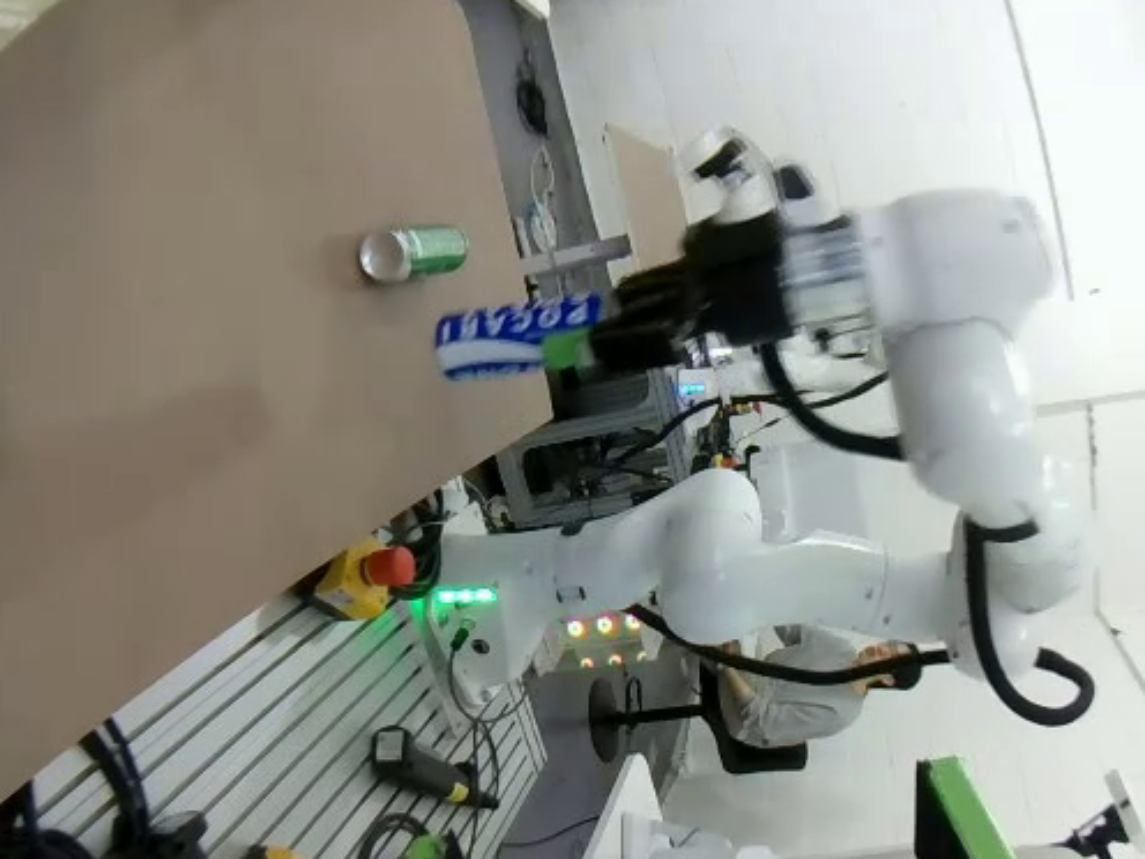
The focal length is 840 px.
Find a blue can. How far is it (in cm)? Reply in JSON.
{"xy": [495, 342], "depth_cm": 58.3}
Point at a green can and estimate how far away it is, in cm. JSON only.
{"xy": [423, 250], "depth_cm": 70.9}
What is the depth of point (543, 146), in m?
3.975
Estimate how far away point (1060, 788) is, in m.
2.970
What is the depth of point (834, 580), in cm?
86.7
